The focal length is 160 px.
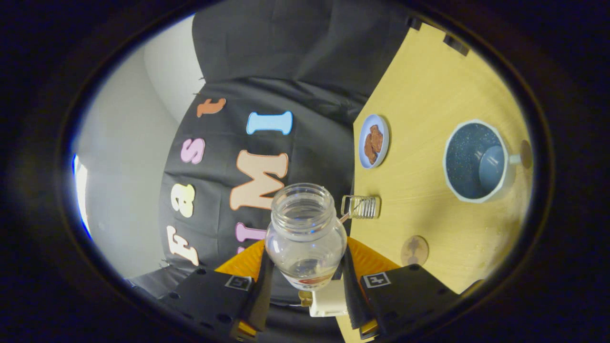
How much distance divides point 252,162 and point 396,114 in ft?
2.386

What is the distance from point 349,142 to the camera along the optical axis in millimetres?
829

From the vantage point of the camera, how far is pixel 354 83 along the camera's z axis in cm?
86.2

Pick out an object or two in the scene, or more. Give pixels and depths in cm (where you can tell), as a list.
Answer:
- table (429,85)
- small plate (374,141): 48.7 cm
- bottle (305,236): 8.7 cm
- little wire rack (360,206)

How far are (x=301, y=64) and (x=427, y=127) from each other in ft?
3.190

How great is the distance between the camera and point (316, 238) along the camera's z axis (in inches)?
3.55

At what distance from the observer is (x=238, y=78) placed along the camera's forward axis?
0.947 metres

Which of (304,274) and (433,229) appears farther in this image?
(433,229)

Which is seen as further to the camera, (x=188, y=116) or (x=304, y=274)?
(x=188, y=116)

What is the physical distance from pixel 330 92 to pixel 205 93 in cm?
108.4

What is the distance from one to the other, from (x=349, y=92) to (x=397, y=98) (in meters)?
0.718

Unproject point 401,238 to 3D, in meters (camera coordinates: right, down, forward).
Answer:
(0.209, 0.159, 0.286)

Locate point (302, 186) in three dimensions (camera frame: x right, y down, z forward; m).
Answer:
(-0.004, 0.006, 0.100)

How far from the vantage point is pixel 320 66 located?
0.779m

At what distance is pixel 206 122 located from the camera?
87.9cm

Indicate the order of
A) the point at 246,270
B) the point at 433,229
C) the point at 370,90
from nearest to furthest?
the point at 246,270 < the point at 433,229 < the point at 370,90

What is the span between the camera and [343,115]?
90.4 cm

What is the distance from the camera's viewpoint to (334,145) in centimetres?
83.4
